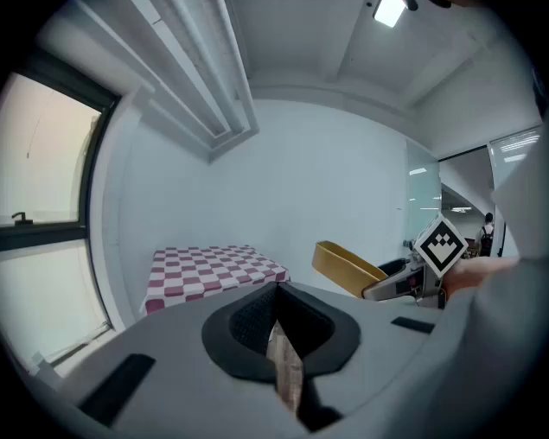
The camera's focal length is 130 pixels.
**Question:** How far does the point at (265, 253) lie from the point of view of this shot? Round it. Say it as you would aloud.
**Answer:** four feet

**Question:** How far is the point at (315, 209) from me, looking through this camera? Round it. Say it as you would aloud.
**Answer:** four feet

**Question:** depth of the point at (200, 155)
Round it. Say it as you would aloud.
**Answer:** four feet

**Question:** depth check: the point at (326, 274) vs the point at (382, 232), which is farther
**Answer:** the point at (382, 232)

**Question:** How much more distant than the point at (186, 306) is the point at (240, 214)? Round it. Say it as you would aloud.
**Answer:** four feet

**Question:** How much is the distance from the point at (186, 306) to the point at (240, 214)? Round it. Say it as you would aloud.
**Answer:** four feet

